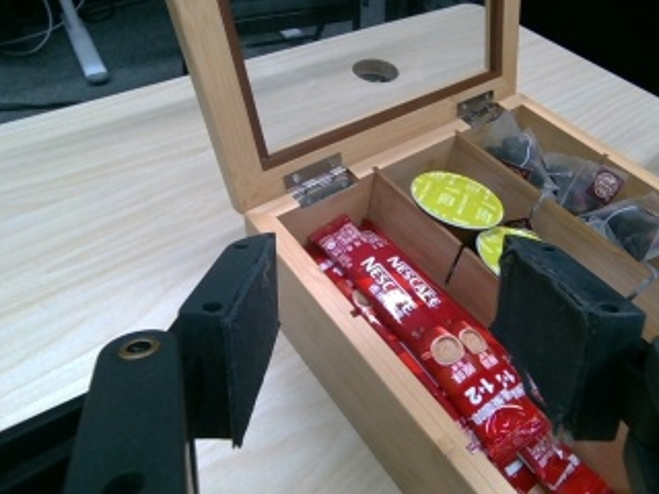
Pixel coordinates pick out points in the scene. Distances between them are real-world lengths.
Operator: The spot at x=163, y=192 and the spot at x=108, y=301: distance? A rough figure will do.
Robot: Somewhere around 4 in.
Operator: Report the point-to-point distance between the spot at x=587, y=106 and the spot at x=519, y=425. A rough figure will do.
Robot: Around 16 in, point to point.
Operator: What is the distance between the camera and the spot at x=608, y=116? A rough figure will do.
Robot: It's about 18 in away.
